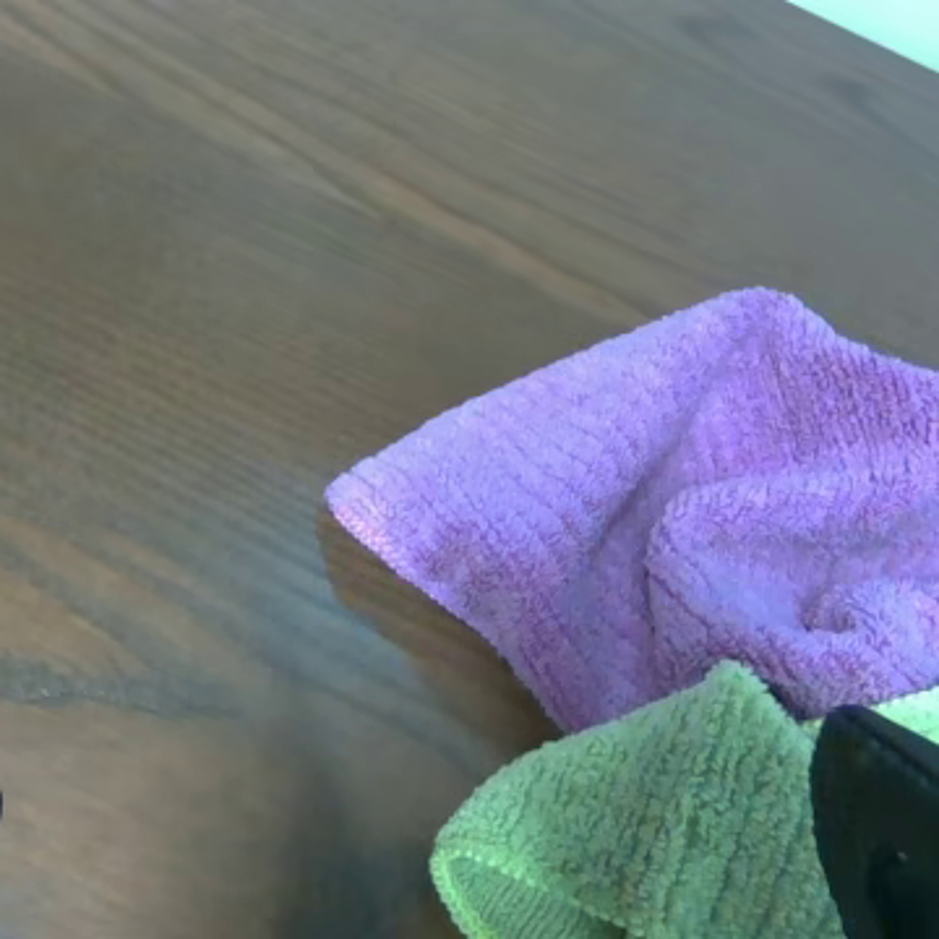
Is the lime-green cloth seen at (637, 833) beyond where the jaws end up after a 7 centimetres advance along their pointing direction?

No.

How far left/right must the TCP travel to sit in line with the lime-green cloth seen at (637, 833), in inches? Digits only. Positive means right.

1.7

